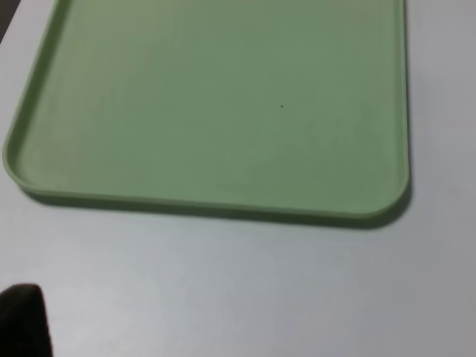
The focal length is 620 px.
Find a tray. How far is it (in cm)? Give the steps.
Location: (218, 70)
Endpoints: (33, 68), (404, 68)
Span in pixels = 404 − 33 = 371 px
Actual span ≈ 26.6 cm
Distance = focal length × actual span / span in pixels = 620 × 26.6 / 371 = 44.5 cm
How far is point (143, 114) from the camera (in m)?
0.436
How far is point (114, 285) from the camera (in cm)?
37.0
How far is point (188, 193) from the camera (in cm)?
40.2
